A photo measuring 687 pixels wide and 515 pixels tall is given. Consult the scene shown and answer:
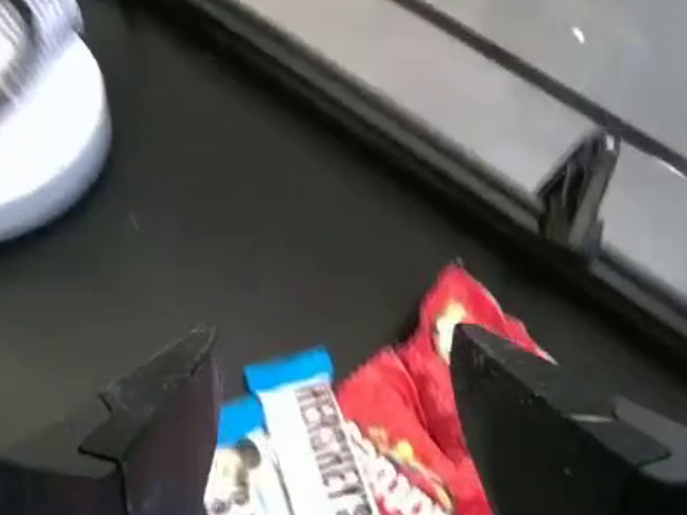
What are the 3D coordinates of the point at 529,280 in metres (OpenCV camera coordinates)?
(0.089, 0.011, 0.284)

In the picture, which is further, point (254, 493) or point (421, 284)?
point (421, 284)

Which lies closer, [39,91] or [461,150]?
[39,91]

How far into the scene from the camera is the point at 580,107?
4.668ft

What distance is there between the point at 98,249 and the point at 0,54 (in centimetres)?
8.8

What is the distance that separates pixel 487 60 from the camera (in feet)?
4.734

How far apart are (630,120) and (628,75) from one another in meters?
0.158

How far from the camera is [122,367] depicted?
0.218 meters

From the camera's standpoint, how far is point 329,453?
21.0 centimetres

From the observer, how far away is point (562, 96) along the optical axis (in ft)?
4.701

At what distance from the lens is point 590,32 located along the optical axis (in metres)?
1.532

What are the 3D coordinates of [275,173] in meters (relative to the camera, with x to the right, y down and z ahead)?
(-0.034, -0.042, 0.280)

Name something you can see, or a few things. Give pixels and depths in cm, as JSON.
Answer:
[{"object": "blue-and-white sweet", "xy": [284, 454], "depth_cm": 20.8}]

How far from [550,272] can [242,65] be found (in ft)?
0.638

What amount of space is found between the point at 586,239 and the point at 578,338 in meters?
0.047

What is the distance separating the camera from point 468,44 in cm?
145.9

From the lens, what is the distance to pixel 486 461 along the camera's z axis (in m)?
0.094

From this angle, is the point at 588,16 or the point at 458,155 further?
the point at 588,16
